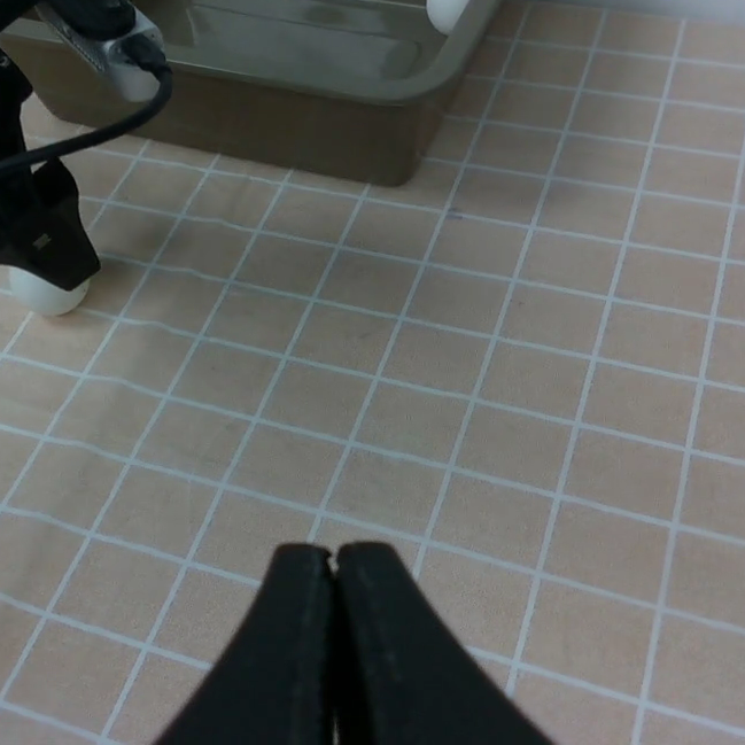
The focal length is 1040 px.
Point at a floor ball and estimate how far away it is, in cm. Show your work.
Pixel: (47, 294)
Endpoints: (11, 289), (82, 300)
Size in pixels = √((82 - 11)² + (300 - 289)²) = 72 px
True size ≈ 3.7 cm
Depth = focal length · true size / size in pixels = 1040 · 3.7 / 72 = 53.4 cm
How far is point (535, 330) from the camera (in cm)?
51.0
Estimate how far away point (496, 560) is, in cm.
42.6
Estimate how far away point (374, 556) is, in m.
0.11
